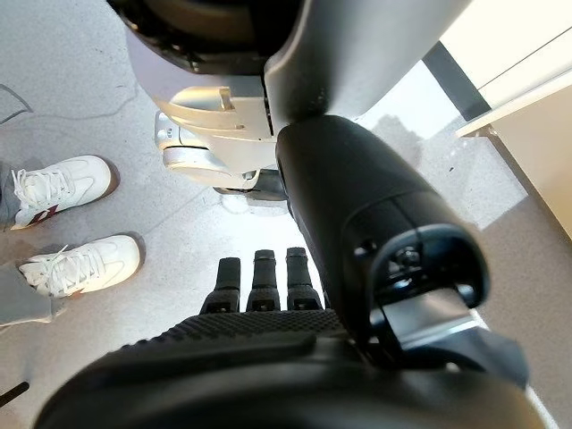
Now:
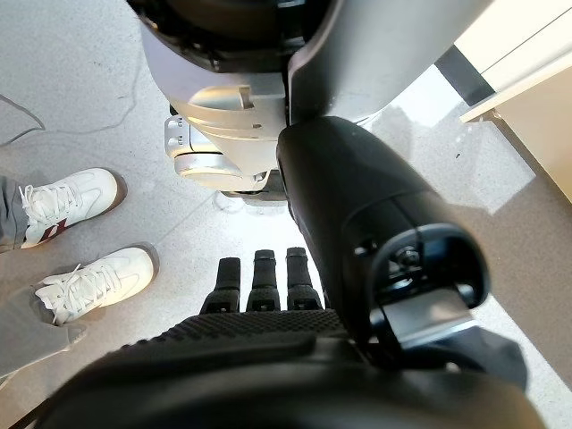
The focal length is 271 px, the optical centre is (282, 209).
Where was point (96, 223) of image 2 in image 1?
[85, 210]
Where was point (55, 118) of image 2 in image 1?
[53, 102]
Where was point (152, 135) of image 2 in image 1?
[148, 126]
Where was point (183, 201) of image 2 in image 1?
[174, 194]
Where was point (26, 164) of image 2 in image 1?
[20, 146]
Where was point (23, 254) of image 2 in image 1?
[12, 234]
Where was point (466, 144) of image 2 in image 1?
[460, 158]
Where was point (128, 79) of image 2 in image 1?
[128, 69]
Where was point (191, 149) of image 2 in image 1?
[180, 143]
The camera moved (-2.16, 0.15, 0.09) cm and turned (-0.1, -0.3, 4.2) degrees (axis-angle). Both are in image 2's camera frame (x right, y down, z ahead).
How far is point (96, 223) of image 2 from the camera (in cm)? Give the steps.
Match in image 1: (85, 210)
Lens distortion: small
With the camera's turn undone = (85, 210) rotated by (0.1, 0.3, -4.2) degrees = (88, 224)
Disparity in x = 88 - 96 = -8 px, too small to triangulate
Estimated depth: about 73.4 cm
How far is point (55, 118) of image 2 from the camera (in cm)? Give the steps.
Match in image 1: (53, 102)
Lens distortion: small
With the camera's turn undone = (53, 102) rotated by (0.1, 0.3, -4.2) degrees = (48, 119)
Disparity in x = 48 - 55 = -7 px, too small to triangulate
Estimated depth: about 74.7 cm
